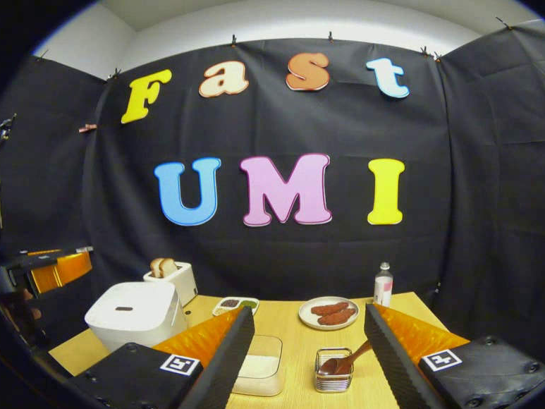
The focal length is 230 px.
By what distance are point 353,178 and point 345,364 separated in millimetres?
757

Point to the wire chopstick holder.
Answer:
(333, 380)

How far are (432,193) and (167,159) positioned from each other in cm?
119.9

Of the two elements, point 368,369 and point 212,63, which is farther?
point 212,63

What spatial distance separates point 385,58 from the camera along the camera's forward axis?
33.50 inches

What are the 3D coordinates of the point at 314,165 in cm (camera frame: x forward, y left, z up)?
(87.0, -16.3, 17.5)

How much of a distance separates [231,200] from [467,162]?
1.045m

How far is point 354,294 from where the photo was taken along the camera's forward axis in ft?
2.879

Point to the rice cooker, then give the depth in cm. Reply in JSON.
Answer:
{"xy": [136, 312], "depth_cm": 40.8}

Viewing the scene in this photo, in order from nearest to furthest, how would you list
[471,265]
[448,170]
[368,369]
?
1. [368,369]
2. [471,265]
3. [448,170]

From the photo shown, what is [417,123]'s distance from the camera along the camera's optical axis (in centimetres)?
85.8

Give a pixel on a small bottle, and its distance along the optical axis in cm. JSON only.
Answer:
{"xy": [383, 286], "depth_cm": 61.1}

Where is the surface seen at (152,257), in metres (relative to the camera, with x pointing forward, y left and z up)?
(0.942, 0.578, -0.272)

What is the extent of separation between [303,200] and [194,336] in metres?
0.804

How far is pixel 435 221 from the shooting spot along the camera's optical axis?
83.8cm

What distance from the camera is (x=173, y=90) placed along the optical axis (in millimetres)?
861

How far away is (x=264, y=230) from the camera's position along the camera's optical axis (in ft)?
2.934

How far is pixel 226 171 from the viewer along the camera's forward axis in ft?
2.922

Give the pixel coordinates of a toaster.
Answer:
(170, 279)

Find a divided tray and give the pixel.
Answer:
[235,304]

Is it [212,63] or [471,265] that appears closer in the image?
[471,265]

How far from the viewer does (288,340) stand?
0.540 metres
